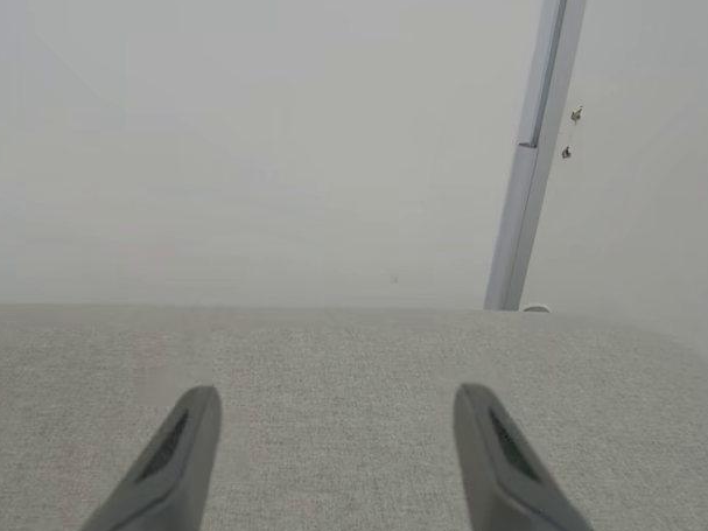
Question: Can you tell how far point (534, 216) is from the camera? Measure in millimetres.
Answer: about 682 mm

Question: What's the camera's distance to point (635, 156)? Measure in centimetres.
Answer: about 67.9 cm

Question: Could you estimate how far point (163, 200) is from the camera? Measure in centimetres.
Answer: about 55.8 cm

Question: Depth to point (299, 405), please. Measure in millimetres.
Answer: about 309 mm

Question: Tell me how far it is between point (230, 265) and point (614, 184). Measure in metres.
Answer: about 0.445 m

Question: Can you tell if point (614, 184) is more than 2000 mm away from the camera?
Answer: no

